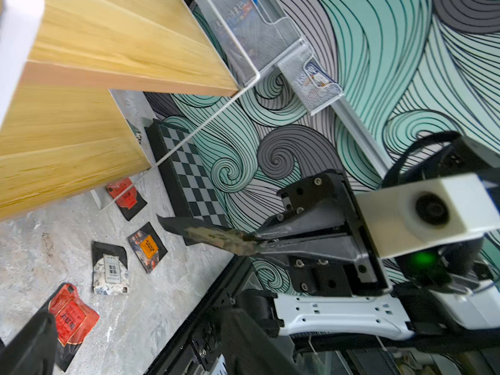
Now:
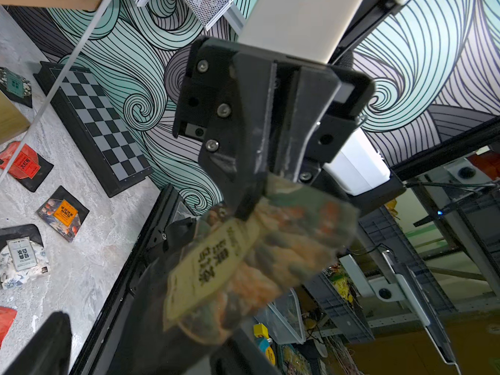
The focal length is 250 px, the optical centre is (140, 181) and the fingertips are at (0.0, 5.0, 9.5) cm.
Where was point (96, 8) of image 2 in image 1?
[232, 96]
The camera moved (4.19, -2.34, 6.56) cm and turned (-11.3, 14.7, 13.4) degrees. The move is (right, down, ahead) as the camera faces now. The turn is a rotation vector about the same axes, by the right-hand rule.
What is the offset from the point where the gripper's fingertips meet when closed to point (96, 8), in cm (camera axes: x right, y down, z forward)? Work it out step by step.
Match in image 1: (232, 96)
Lens distortion: small
Corrected for the turn = (232, 96) rotated by (11.3, -14.7, -13.4) degrees = (141, 29)
Shift in x = 141 - 96 = 45 px
Pixels from centre = 141 - 140 = 1 px
Depth = (focal length × move right - pixels from centre × move ahead) / shift = (250 × 4.19 - 1 × 6.56) / 45 = (1047.5 - 6.56) / 45 = 1040.94 / 45 = 23.1 cm
Right of the camera ≈ -4.0 cm
Down from the camera ≈ -15.0 cm
From the fingertips = (right, down, depth) - fingertips = (-4.0, -15.0, 23.1) - (0.0, 5.0, 9.5) = (-4.0, -20.0, 13.6) cm
Would closing now pinch that exact spot? no
